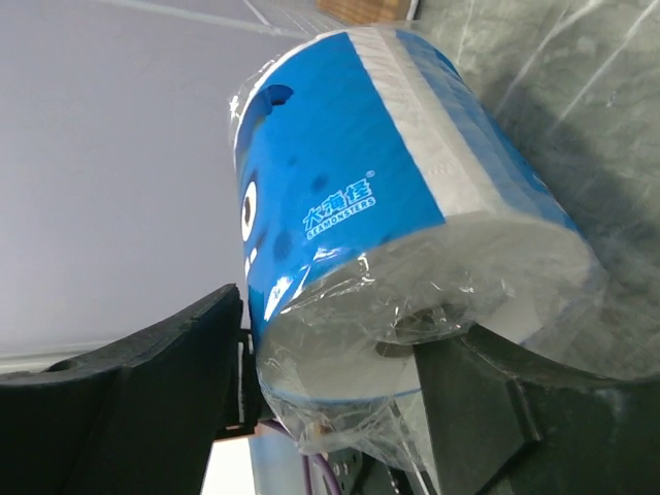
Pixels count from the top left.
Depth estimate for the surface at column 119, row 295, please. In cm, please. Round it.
61 centimetres.
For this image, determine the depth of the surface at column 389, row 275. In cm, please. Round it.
9 centimetres.
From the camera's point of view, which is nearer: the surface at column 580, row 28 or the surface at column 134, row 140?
The surface at column 580, row 28.
